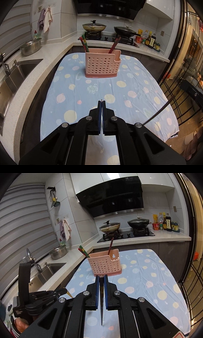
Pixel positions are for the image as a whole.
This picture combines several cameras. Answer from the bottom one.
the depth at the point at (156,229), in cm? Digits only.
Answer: 93.6
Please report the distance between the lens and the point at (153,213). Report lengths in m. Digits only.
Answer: 0.948
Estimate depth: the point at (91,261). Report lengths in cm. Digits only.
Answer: 47.2
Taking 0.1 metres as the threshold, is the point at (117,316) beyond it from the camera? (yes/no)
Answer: yes
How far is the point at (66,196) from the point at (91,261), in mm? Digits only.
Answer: 966
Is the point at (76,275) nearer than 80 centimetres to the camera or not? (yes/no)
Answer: yes
